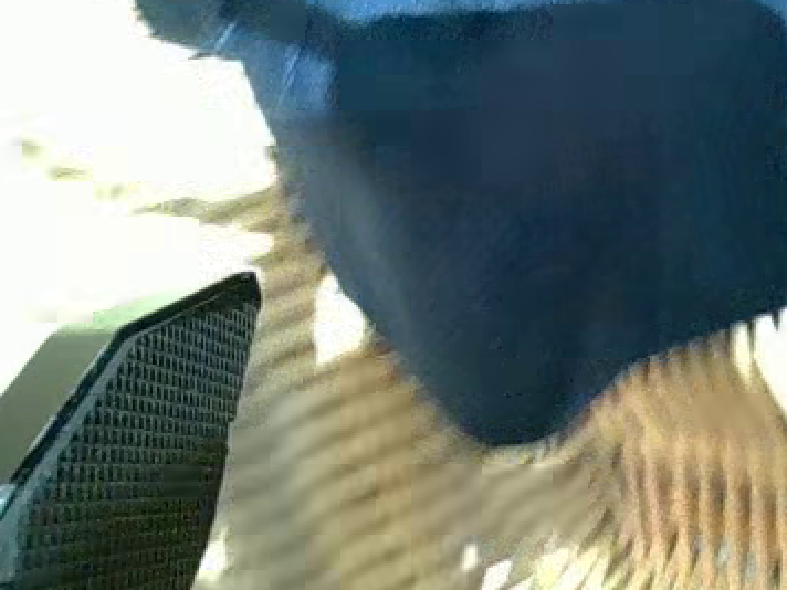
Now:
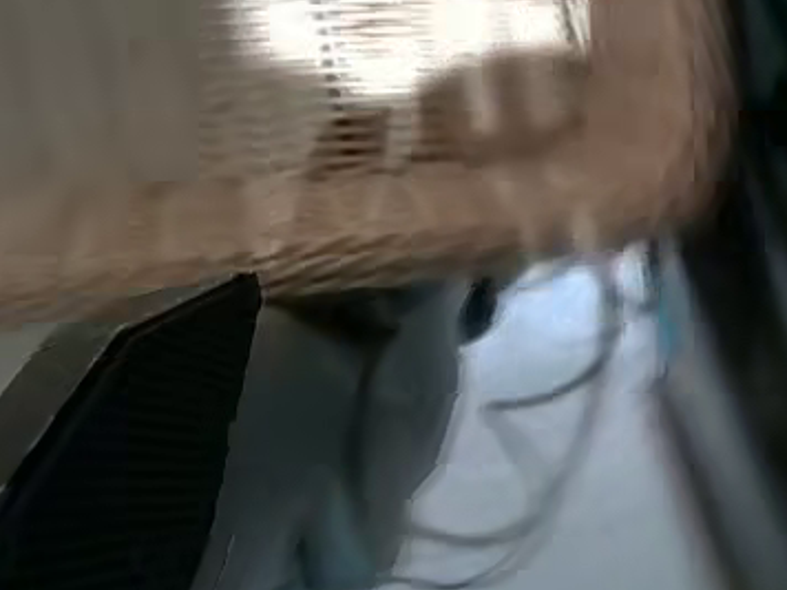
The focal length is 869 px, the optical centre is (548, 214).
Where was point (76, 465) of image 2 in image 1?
on the gripper
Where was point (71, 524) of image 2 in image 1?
on the gripper
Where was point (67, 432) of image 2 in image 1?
on the gripper
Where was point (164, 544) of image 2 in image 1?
on the gripper
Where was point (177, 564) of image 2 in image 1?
on the gripper
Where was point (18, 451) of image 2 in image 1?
on the gripper
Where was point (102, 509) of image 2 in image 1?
on the gripper
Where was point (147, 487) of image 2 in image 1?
on the gripper
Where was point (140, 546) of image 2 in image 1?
on the gripper
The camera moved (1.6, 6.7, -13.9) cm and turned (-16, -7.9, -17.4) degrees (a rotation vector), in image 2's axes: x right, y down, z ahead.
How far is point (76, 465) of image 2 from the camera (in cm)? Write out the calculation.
Match in image 1: it moves with the camera, so can't triangulate
Depth by eye: about 6.8 cm
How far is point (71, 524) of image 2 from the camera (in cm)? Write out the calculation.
Match in image 1: it moves with the camera, so can't triangulate
Depth by eye: about 6.7 cm
